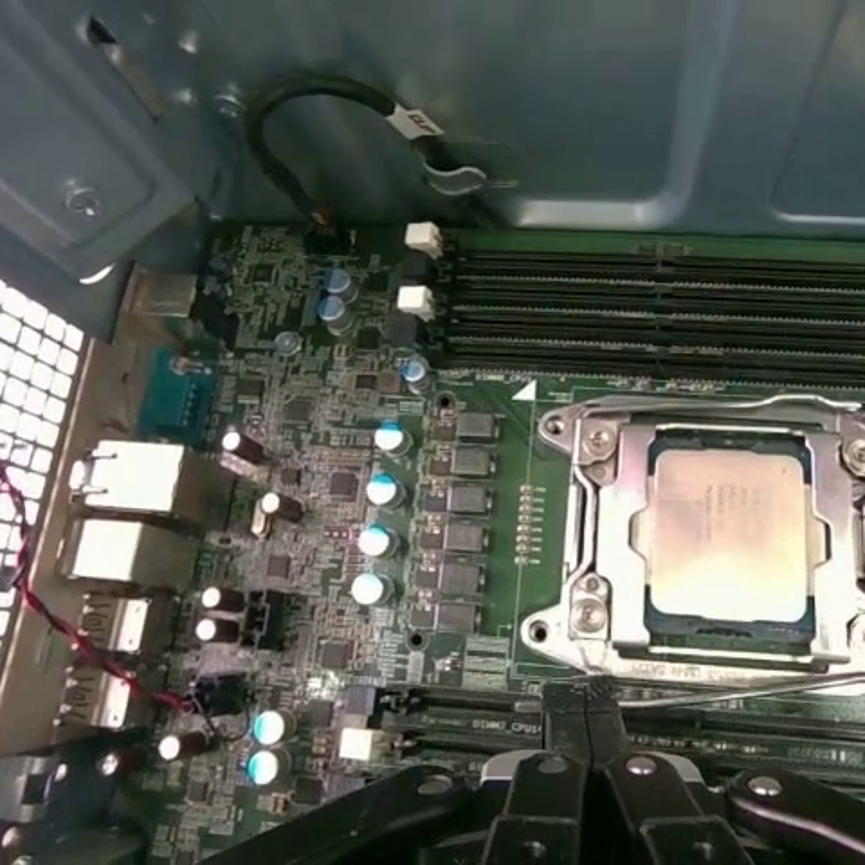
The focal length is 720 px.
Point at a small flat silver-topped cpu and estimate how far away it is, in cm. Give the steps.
Location: (730, 534)
Edge pixels: (721, 449), (721, 620)
Apparent size = 620 - 449 = 171 px
Actual size: about 4.3 cm
Distance from the camera = focal length * actual size / apparent size = 720 * 4.3 / 171 = 18.1 cm
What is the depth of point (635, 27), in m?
0.150
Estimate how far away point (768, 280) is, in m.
0.205
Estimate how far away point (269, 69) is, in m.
0.165
